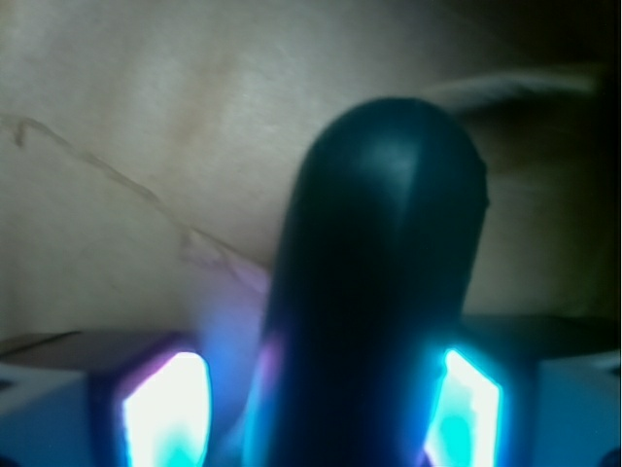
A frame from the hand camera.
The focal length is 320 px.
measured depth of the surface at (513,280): 2.4 inches
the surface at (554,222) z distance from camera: 2.4 inches
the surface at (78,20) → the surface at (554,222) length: 4.1 inches
